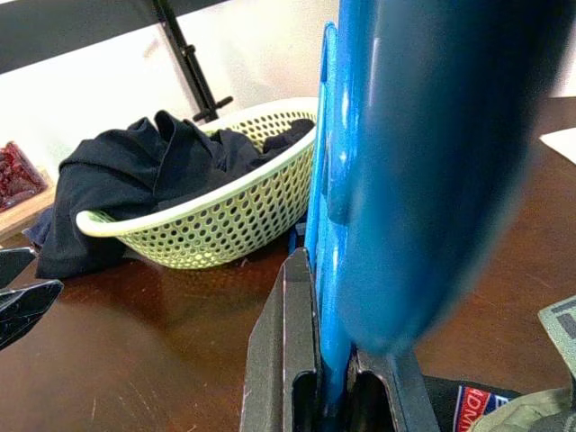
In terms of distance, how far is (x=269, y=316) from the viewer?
0.076m

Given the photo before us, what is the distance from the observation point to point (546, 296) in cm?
21.9

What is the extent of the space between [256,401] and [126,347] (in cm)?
29.4

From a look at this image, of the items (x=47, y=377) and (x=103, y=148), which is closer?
(x=47, y=377)

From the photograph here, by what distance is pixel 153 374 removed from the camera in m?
0.271

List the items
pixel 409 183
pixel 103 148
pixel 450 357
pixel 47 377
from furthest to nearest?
pixel 103 148 → pixel 47 377 → pixel 450 357 → pixel 409 183

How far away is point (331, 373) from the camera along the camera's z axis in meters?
0.067

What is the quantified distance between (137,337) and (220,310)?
7.8 centimetres

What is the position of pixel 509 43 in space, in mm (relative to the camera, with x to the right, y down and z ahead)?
(25, -19, 40)

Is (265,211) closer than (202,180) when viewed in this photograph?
Yes

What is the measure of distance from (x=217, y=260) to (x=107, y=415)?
0.486 ft

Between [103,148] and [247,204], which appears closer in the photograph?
[247,204]

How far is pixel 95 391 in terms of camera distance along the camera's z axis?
0.275 metres

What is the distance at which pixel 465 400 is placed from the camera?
0.537ft

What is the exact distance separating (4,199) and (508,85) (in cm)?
103.6

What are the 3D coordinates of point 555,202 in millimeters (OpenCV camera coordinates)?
(214, -7, 291)

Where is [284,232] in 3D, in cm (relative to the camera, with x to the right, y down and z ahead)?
(-0.4, 2.3, 38.9)

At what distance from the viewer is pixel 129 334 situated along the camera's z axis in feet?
1.070

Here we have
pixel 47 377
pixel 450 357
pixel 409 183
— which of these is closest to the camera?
pixel 409 183

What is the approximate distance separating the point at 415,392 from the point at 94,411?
27.5cm

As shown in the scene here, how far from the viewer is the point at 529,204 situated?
29.9 centimetres

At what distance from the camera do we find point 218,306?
31.7 cm

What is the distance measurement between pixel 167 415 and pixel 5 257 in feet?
0.499
